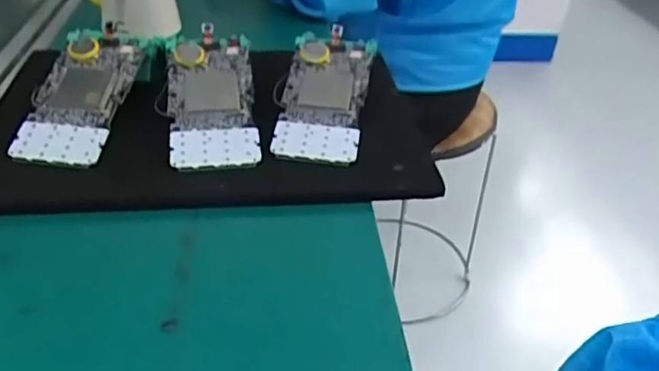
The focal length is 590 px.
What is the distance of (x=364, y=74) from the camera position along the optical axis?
1.614ft

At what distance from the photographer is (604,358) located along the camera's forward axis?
29.3cm

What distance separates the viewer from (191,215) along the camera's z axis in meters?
0.399

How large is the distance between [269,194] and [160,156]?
0.088 m

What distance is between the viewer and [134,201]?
15.81 inches

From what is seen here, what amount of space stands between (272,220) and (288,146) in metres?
0.067

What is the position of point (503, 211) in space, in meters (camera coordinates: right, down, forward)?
(0.456, 0.069, 1.545)

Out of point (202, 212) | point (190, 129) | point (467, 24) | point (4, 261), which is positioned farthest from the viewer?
point (467, 24)

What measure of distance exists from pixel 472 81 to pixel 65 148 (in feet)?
2.702

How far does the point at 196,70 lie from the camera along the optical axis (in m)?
0.481

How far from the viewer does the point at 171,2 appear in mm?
637

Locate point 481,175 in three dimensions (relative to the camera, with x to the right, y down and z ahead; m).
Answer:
(0.337, -0.021, 1.310)

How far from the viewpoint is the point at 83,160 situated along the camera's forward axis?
425mm

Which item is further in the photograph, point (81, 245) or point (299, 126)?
point (299, 126)

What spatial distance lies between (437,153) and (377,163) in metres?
0.674

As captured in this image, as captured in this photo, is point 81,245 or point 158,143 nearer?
point 81,245

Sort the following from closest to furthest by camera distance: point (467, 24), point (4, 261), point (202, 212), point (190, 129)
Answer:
1. point (4, 261)
2. point (202, 212)
3. point (190, 129)
4. point (467, 24)

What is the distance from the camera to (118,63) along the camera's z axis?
1.586 feet

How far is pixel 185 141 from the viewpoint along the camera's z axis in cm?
43.7

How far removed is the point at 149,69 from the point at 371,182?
227 millimetres

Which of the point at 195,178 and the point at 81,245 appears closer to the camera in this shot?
the point at 81,245

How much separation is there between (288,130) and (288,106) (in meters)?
0.023

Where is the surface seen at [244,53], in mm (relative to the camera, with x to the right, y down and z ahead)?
(-71, -110, 494)
